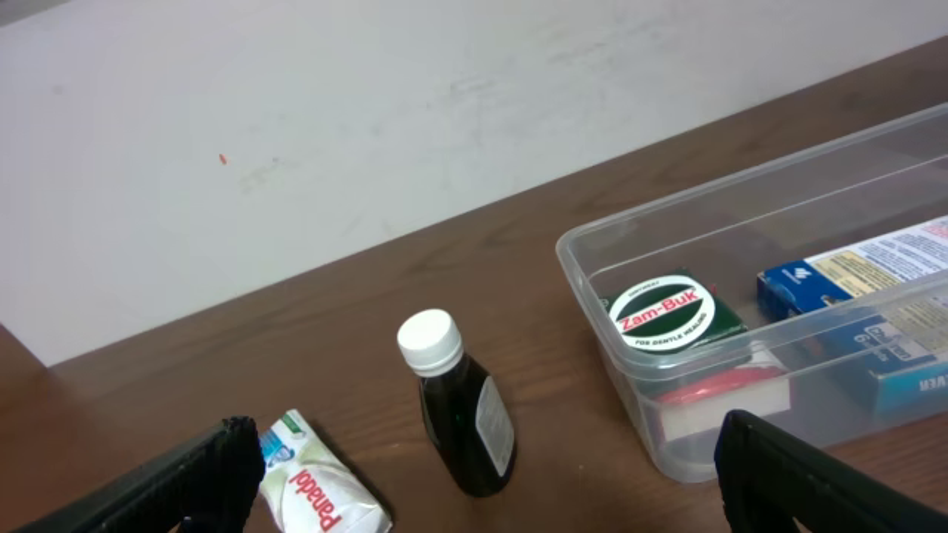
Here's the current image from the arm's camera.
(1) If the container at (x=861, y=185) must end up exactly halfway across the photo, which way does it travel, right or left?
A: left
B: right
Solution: A
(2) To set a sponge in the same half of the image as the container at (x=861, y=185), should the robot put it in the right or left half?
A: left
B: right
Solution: B
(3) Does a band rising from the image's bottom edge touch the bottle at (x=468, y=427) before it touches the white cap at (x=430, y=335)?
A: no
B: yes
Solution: B
